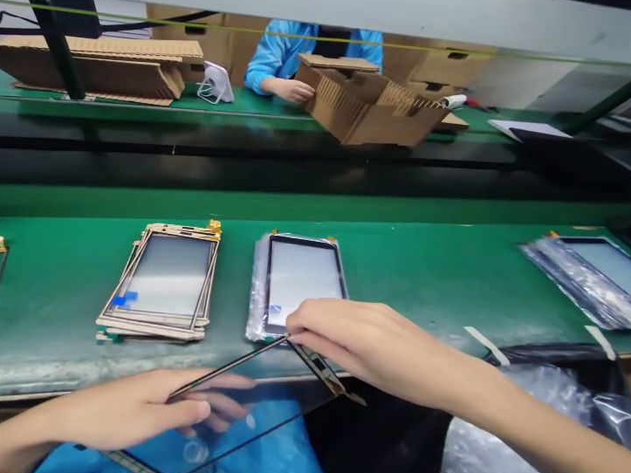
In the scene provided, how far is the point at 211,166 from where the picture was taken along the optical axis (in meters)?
1.15

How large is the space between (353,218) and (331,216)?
58 millimetres

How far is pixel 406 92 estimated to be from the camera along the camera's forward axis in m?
1.07

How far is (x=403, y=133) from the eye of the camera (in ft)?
3.23

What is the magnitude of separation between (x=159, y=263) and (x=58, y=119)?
0.99 metres

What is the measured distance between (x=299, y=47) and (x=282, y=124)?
43.7 cm

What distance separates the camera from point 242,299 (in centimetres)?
44.7

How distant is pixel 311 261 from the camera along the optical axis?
0.48 meters

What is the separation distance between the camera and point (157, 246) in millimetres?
407

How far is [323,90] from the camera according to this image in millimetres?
937

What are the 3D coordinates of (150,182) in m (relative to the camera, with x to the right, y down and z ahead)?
(-0.758, -0.324, 1.125)

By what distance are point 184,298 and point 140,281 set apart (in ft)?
0.24

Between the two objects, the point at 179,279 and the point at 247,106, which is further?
the point at 247,106

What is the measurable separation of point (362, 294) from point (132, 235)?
1.409 ft

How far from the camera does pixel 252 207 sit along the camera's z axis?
616mm

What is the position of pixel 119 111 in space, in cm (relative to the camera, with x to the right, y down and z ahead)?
(-67.2, -58.5, 77.5)

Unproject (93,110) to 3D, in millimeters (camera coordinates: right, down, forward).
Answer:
(-738, -569, 722)

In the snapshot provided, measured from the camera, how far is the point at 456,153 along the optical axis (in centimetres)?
138.4

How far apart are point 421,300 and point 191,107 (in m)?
1.00
